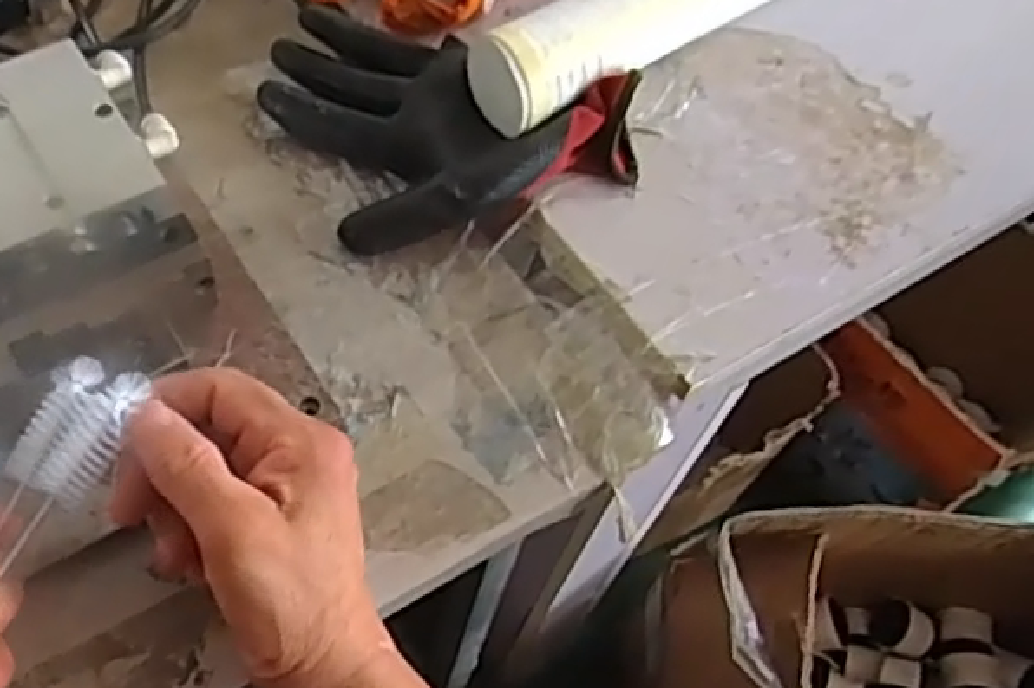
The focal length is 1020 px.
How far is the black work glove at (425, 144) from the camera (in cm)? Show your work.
Endpoints: (258, 104), (637, 181)
True span ≈ 19.6 cm
Span in the image = √((637 - 258)² + (181 - 104)²) = 387 px
Depth = focal length · true span / span in the image = 1020 · 19.6 / 387 = 51.7 cm
